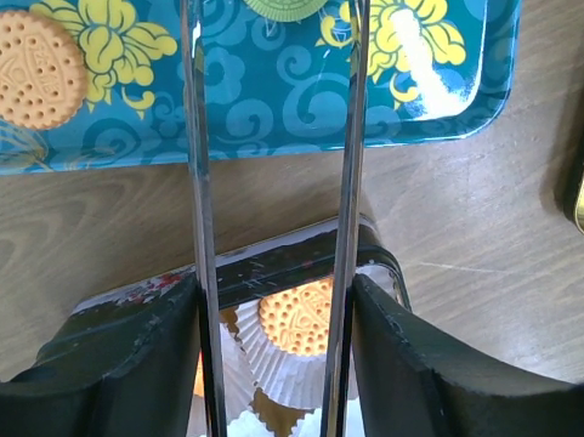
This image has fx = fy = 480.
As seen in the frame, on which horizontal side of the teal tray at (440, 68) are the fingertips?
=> left
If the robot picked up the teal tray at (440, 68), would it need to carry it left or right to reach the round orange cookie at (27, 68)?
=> left
